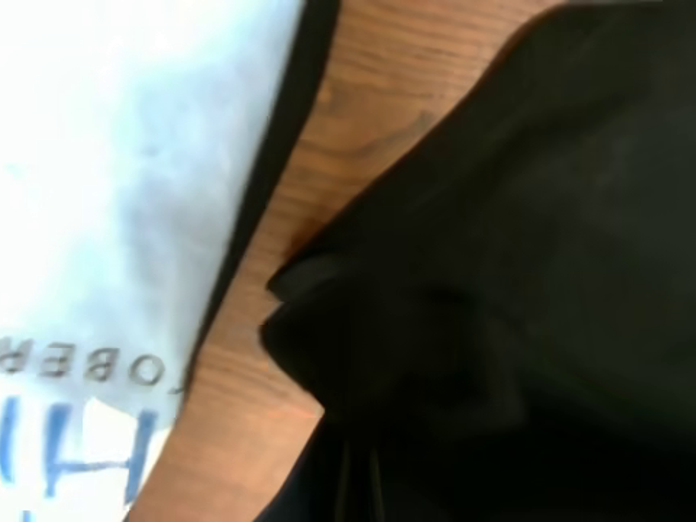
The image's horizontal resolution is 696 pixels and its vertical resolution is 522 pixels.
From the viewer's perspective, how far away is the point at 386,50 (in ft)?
0.567

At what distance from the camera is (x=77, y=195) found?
0.601 ft

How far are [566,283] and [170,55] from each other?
17.4 cm

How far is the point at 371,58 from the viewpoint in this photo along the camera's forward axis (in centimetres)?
17.4

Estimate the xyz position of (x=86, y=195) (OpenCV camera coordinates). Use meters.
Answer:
(-0.101, -0.025, 0.183)

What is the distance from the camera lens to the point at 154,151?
0.591 feet

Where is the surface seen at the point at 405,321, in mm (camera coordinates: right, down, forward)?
(24, 25, 199)

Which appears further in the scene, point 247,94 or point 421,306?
point 421,306

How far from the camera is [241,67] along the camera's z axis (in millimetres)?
170

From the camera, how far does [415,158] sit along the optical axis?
0.180 metres

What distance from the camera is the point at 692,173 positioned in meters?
0.171

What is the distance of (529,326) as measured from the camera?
0.193 meters

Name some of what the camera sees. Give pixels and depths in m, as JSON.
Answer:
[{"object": "black cloth", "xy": [564, 261], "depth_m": 0.185}]

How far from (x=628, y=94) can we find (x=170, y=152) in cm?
17.0

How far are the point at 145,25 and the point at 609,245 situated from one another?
0.627ft

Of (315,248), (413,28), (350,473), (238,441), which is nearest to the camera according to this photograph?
(350,473)

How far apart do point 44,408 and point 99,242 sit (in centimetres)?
7.7
